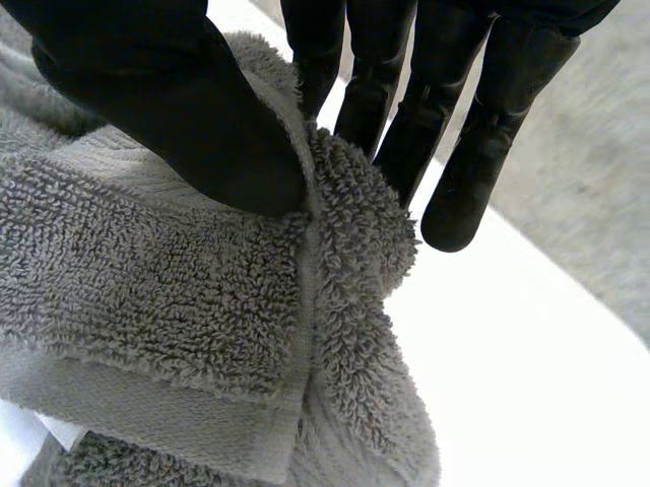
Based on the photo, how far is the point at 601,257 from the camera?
587 millimetres

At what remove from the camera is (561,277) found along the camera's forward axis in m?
0.607

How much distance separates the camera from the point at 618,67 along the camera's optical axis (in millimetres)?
510

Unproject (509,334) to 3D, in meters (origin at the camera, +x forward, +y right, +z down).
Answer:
(0.488, 0.230, 0.116)

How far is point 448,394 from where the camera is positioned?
1.320ft

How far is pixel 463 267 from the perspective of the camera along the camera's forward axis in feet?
1.742

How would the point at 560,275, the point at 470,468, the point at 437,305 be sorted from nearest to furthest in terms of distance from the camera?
the point at 470,468 < the point at 437,305 < the point at 560,275

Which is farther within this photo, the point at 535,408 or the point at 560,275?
the point at 560,275

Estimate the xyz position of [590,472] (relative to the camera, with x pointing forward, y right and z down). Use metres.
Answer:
(0.409, 0.278, 0.240)

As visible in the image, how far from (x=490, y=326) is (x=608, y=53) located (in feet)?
1.260

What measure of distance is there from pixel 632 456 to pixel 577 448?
0.081m

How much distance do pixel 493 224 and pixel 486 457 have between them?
352mm

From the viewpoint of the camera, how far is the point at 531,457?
1.295ft

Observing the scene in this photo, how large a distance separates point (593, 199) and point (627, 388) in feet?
0.842

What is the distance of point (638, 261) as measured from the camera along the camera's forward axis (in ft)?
1.852

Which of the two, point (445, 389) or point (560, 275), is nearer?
point (445, 389)

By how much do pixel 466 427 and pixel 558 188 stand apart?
39.0 cm

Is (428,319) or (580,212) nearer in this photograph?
(428,319)

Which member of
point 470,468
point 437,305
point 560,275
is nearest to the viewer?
point 470,468

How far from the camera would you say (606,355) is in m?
0.538

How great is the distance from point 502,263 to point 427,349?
22.0cm

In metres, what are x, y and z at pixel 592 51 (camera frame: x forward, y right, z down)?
(0.518, 0.355, -0.248)

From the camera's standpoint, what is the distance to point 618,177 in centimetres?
54.6
